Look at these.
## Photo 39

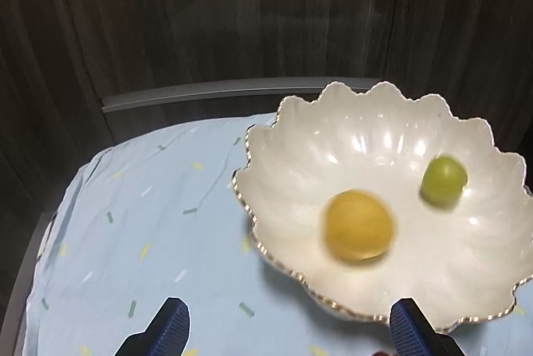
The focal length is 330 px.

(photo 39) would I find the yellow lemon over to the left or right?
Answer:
Right.
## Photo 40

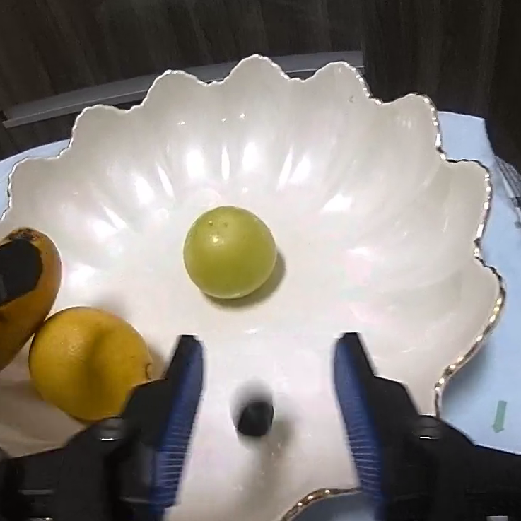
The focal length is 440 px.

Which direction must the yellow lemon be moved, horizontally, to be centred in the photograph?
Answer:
Right.
